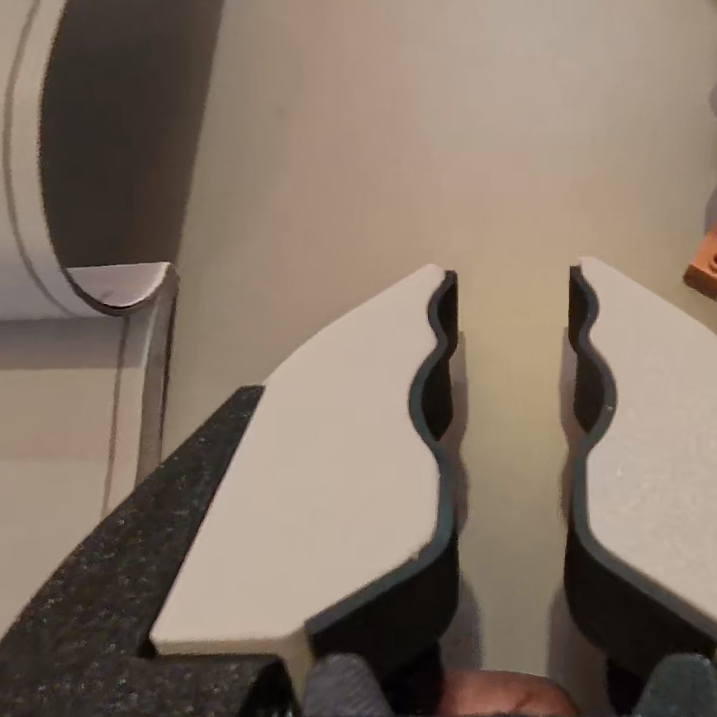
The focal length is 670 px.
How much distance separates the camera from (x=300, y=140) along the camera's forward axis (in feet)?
0.619

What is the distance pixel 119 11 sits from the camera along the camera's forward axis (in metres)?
0.215

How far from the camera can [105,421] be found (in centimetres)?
17.0

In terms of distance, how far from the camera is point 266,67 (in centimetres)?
19.8

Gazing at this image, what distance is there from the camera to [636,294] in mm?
105

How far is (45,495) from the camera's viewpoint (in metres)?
0.170

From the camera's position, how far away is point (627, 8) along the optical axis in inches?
6.93

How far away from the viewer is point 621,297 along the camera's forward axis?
0.344ft

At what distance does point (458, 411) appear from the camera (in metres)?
0.158
